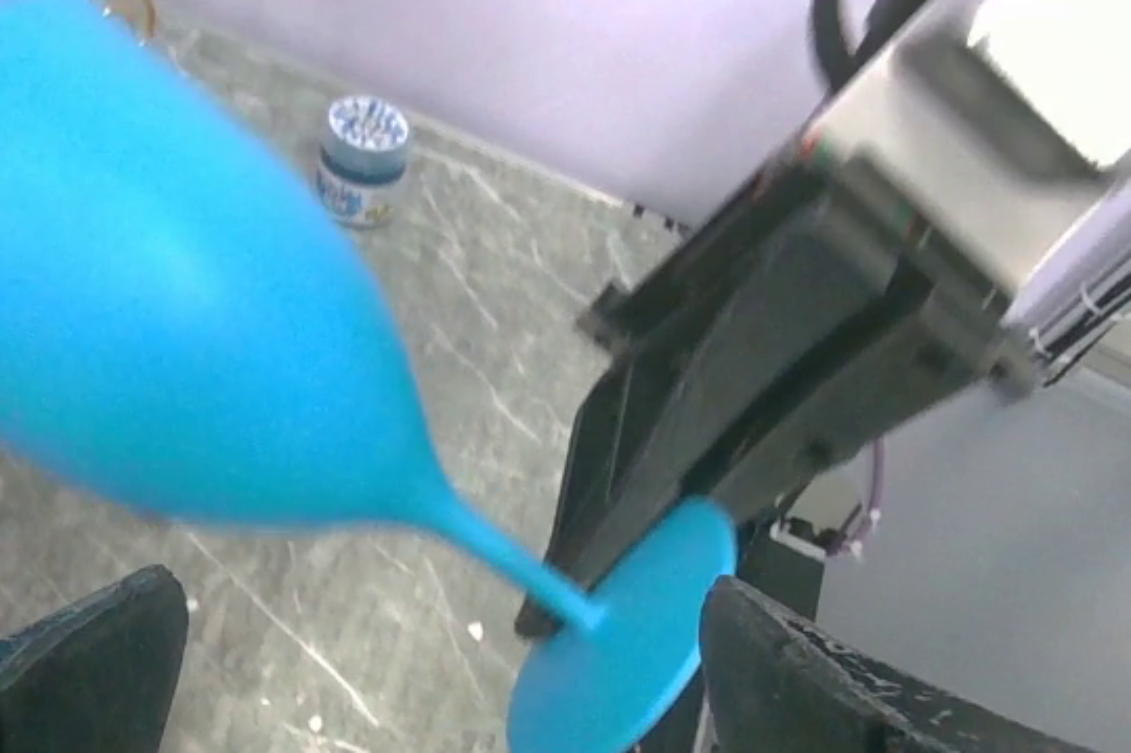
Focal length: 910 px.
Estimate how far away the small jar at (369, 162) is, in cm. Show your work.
Actual size ≈ 6.2 cm
Edges: (321, 155), (406, 169)
Apparent size = √((406 - 321)² + (169 - 155)²) = 86 px
Distance from the camera = focal length · actual size / apparent size = 910 · 6.2 / 86 = 65.6 cm
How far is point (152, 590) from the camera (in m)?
0.135
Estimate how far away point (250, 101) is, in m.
0.743
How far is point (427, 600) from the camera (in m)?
0.532
